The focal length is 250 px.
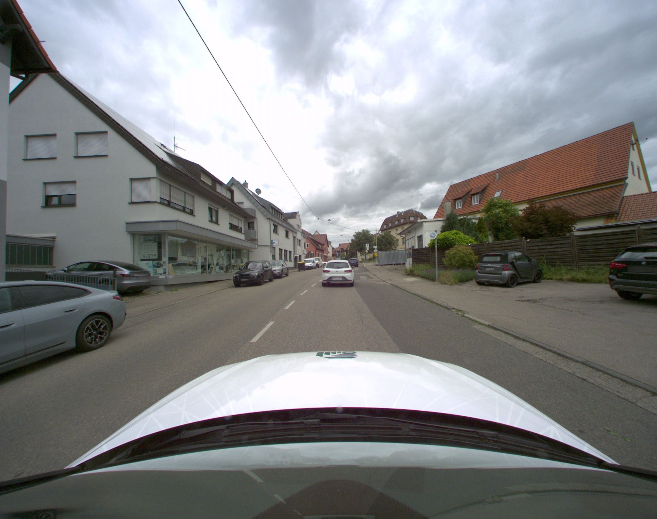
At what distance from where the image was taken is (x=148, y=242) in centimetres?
1435

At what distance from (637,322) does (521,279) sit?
19.1 ft

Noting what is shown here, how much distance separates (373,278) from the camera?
59.2 feet

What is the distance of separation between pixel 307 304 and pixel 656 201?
26.3 m

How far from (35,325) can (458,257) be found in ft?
50.6

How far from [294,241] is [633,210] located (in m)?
38.4

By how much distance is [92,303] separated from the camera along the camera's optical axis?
4814 mm

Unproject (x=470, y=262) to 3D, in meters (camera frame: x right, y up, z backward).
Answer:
(7.79, -0.23, -13.96)

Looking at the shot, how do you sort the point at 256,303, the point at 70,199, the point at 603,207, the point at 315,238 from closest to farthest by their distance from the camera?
the point at 256,303, the point at 70,199, the point at 603,207, the point at 315,238

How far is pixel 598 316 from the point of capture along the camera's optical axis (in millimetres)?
5529

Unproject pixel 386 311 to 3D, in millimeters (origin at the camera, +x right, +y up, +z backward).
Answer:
(1514, -1495, -6942)

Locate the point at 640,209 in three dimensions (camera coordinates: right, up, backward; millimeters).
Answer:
(22128, 3440, -17667)

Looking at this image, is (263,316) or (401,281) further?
(401,281)

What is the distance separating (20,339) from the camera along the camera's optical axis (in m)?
3.67

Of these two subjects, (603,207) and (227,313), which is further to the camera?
(603,207)

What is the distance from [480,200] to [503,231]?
41.2ft

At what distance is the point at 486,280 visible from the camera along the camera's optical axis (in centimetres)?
1098

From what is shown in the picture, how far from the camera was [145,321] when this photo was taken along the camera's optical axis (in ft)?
23.0

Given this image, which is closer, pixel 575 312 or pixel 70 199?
pixel 575 312

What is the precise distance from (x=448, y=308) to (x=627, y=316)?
3.64m

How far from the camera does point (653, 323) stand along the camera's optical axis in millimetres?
4883

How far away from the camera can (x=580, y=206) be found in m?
21.3

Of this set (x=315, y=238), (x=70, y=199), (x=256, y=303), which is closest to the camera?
(x=256, y=303)
